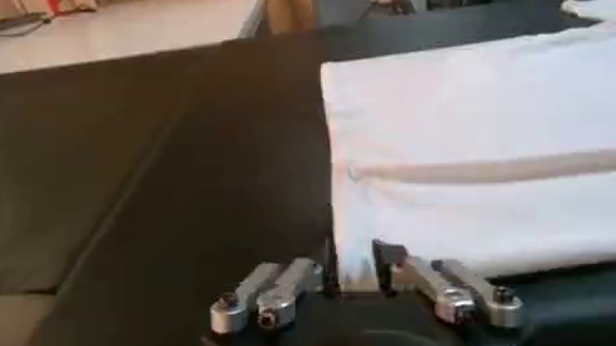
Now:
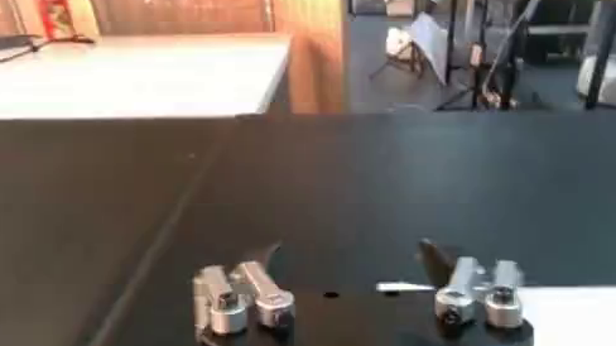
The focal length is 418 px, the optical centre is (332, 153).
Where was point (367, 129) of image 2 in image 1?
[323, 36]
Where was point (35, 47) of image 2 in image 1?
[47, 20]
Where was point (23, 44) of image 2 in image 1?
[35, 20]
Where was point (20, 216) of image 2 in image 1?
[84, 115]
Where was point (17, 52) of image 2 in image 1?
[32, 26]
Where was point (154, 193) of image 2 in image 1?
[172, 92]
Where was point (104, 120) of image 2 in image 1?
[123, 59]
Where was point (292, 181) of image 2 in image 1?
[267, 71]
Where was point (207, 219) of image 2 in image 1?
[210, 98]
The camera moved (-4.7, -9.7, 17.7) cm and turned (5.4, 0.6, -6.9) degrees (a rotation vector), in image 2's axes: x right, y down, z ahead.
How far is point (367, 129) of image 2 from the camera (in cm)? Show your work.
Match in image 1: (323, 36)
Lens distortion: small
With the camera's turn undone = (323, 36) rotated by (-5.4, -0.6, 6.9) degrees = (330, 77)
Shift in y = 77 - 129 = -52 px
Pixels from centre = 77 - 153 = -76 px
Depth = (focal length * move down - pixels from centre * move ahead) / shift = (418 * (-9.7) - (-76) * 17.7) / (-52) = (-4054.6 - (-1345.2)) / (-52) = -2709.4 / (-52) = 52.1 cm
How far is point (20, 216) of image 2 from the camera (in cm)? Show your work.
Match in image 1: (84, 115)
Lens distortion: small
With the camera's turn undone = (84, 115) rotated by (-5.4, -0.6, 6.9) degrees = (84, 125)
Shift in y = 125 - 216 = -91 px
Pixels from centre = 125 - 153 = -28 px
Depth = (focal length * move down - pixels from centre * move ahead) / shift = (418 * (-9.7) - (-28) * 17.7) / (-91) = (-4054.6 - (-495.6)) / (-91) = -3559 / (-91) = 39.1 cm
